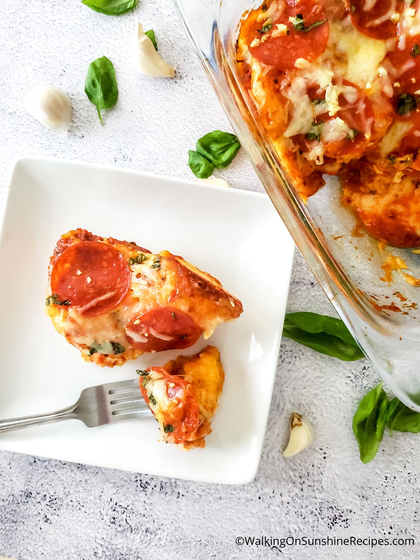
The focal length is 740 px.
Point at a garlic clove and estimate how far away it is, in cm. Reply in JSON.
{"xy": [149, 57], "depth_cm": 47.1}
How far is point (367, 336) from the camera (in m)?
0.399
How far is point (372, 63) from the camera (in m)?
0.384
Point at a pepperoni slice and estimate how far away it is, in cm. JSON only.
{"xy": [351, 117], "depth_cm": 38.6}
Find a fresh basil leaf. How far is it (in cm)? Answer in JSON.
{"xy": [371, 422], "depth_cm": 47.7}
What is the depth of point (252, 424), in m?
0.462
